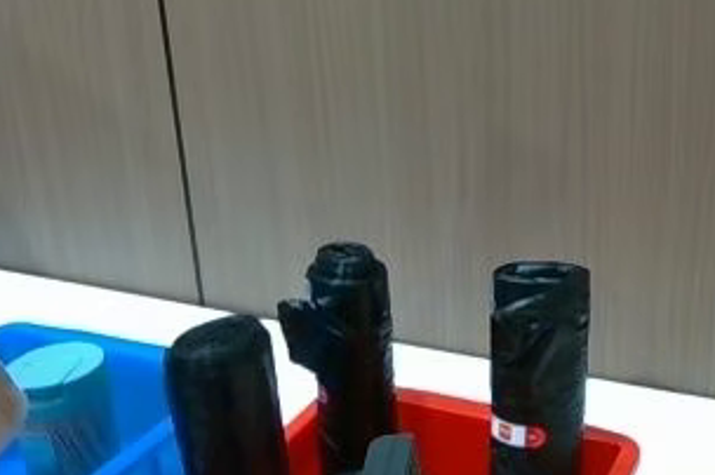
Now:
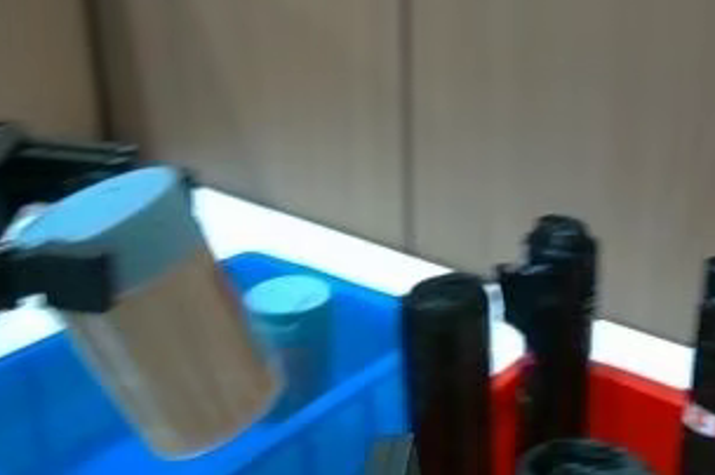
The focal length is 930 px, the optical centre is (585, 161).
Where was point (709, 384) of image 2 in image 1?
[508, 394]
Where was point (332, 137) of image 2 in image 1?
[102, 191]
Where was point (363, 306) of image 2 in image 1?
[141, 365]
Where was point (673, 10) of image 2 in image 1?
[448, 24]
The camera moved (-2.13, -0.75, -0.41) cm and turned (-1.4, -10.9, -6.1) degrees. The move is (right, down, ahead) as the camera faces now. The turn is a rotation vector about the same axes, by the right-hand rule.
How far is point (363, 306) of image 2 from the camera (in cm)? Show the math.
Match in image 1: (141, 365)
Lens distortion: small
Corrected for the turn = (141, 365) rotated by (1.4, 10.9, 6.1) degrees = (327, 292)
Disparity in x = 327 - 363 = -36 px
Pixels from centre = 327 - 585 = -258 px
Depth = (focal length × move right - pixels from centre × move ahead) / disparity = (930 × (-2.13) - (-258) × (-0.41)) / (-36) = (-1980.9 - 105.78) / (-36) = -2086.68 / (-36) = 58.0 cm
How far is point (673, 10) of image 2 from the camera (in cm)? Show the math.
Match in image 1: (448, 24)
Lens distortion: small
Corrected for the turn = (448, 24) rotated by (1.4, 10.9, 6.1) degrees = (642, -2)
Disparity in x = 642 - 673 = -31 px
Pixels from centre = 642 - 585 = 57 px
Depth = (focal length × move right - pixels from centre × move ahead) / disparity = (930 × (-2.13) - 57 × (-0.41)) / (-31) = (-1980.9 - (-23.37)) / (-31) = -1957.53 / (-31) = 63.1 cm
